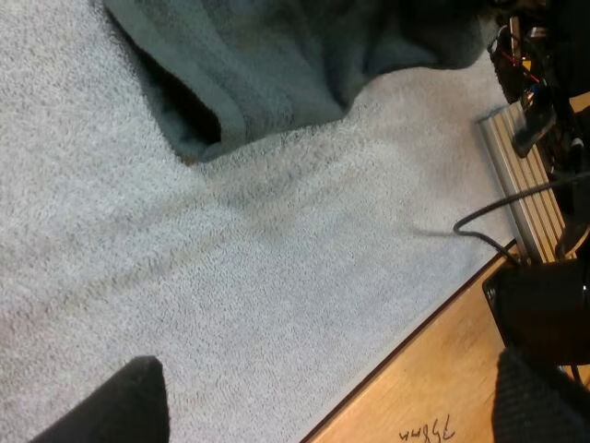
The spot at (299,269) has a depth from the camera of 38.0 cm.
Along the optical axis, the spot at (452,143) is offset behind the spot at (27,247) by 26.0 cm.
The estimated distance from the spot at (307,334) to the spot at (299,269) is 4.3 cm.
From the lens, the spot at (58,413) is about 26.7 cm away.
The spot at (336,190) lies at roughly 41.7 cm from the camera.
Comparing the spot at (307,334) and the spot at (392,126), the more distant object is the spot at (392,126).
The actual distance between the spot at (27,247) and the spot at (336,190) is close to 21.6 cm.
A straight line from the spot at (58,413) to the spot at (452,143) would be 40.3 cm long.
